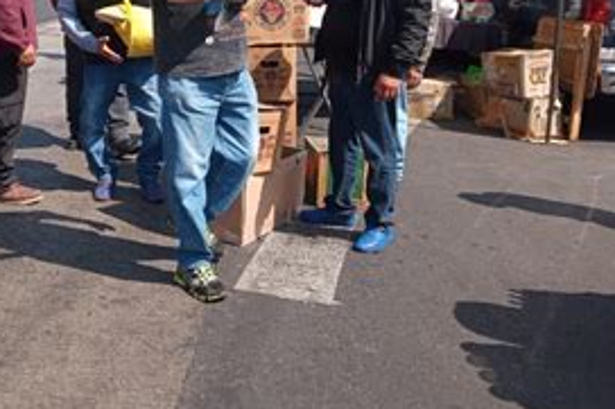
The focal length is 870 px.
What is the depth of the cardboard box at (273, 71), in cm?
536.3
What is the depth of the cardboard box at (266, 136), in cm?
478.1
